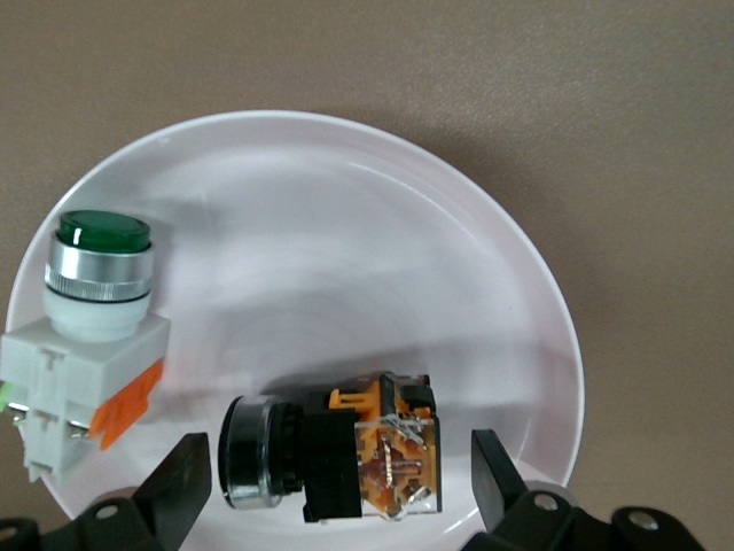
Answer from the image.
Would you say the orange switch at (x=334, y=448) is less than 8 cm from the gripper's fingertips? Yes
